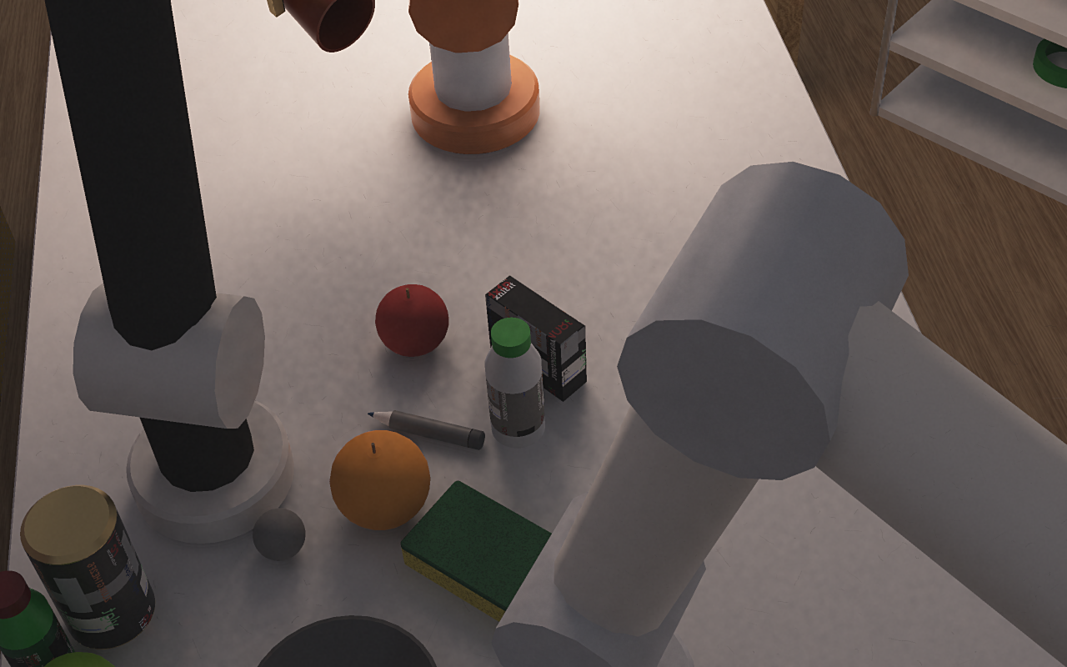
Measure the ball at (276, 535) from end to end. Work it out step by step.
Physical size ≈ 3.9 cm
Endpoints: (255, 546), (302, 522)
Size in pixels = √((302 − 255)² + (546 − 522)²) = 53 px
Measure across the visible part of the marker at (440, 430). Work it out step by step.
Physical size ≈ 10.2 cm
Endpoints: (367, 413), (483, 441)
Size in pixels = √((483 − 367)² + (441 − 413)²) = 119 px
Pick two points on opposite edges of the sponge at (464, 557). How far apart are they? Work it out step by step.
Physical size ≈ 7.6 cm
Endpoints: (445, 589), (497, 503)
Size in pixels = √((497 − 445)² + (589 − 503)²) = 100 px
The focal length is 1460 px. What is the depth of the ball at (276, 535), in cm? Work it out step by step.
Depth = focal length × physical size / size in pixels = 1460 × 3.9 / 53 = 107.4 cm
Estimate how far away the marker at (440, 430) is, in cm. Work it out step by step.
Depth = focal length × physical size / size in pixels = 1460 × 10.2 / 119 = 125.1 cm
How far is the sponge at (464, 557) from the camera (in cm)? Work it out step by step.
Depth = focal length × physical size / size in pixels = 1460 × 7.6 / 100 = 111.0 cm
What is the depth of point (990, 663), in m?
1.041
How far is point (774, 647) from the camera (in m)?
1.057
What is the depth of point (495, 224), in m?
1.361
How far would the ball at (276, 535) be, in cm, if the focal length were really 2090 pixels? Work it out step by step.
Depth = focal length × physical size / size in pixels = 2090 × 3.9 / 53 = 153.8 cm
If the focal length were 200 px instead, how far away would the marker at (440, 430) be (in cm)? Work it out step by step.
Depth = focal length × physical size / size in pixels = 200 × 10.2 / 119 = 17.1 cm
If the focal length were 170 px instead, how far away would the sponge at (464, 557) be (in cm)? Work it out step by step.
Depth = focal length × physical size / size in pixels = 170 × 7.6 / 100 = 12.9 cm
